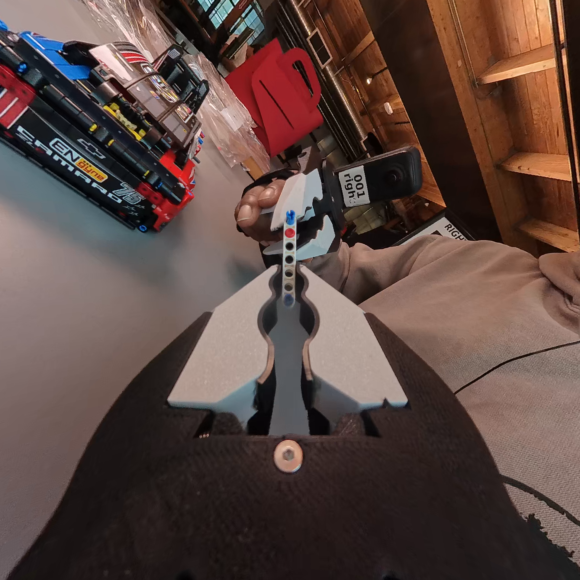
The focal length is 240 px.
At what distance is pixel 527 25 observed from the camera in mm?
2534

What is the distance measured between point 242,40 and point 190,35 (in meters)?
1.33

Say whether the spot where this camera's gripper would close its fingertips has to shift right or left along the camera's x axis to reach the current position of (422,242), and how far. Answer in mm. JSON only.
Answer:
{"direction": "right", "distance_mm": 234}

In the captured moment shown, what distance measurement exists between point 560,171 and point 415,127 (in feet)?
6.70

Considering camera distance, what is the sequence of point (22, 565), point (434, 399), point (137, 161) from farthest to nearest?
point (137, 161) → point (434, 399) → point (22, 565)

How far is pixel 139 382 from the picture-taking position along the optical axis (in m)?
0.07

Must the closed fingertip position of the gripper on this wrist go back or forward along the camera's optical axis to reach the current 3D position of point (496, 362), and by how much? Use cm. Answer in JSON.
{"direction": "forward", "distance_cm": 8.0}

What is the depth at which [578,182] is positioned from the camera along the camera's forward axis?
8.260 feet

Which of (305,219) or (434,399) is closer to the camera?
(434,399)

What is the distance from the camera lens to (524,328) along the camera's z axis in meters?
0.24

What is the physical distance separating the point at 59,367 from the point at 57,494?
0.152ft

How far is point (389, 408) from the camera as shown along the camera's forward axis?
6.4cm

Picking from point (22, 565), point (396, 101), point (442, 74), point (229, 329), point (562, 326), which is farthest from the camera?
point (396, 101)

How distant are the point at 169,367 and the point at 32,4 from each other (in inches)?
16.79

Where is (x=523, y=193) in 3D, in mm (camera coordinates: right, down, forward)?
(3736, -1540, 3896)

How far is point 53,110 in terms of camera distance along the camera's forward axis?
131mm

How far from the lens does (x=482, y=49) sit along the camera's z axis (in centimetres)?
298.4

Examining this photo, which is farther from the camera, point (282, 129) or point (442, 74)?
point (442, 74)

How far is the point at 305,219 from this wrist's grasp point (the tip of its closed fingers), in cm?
10.6

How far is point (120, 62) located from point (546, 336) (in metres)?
0.42

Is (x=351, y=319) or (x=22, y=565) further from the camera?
(x=351, y=319)

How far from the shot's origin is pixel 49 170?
15.0 cm

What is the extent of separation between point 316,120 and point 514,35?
3657mm

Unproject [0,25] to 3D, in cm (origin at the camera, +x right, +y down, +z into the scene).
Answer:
(-14.3, -13.1, 12.0)

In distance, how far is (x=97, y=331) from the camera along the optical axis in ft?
0.41

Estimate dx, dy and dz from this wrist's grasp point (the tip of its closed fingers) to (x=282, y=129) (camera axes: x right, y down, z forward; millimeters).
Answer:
(-27, -597, 773)

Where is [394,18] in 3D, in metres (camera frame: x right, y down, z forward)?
(1.349, -3.494, 3.136)
